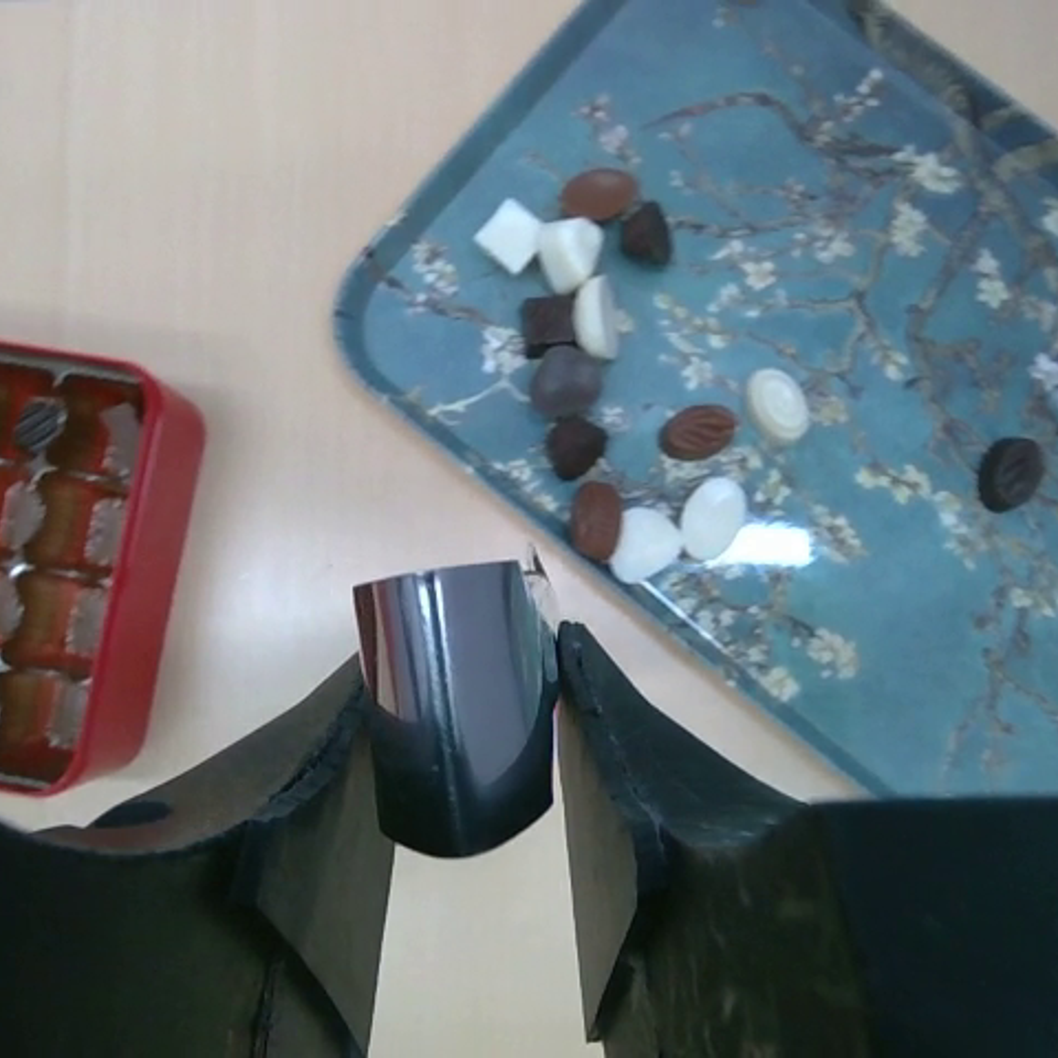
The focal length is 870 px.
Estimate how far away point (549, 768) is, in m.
0.127
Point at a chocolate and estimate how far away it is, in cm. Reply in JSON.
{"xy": [571, 382], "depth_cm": 39.1}
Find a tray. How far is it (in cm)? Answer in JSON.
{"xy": [951, 530], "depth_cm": 40.7}
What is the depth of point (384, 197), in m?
0.432
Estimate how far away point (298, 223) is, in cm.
43.0
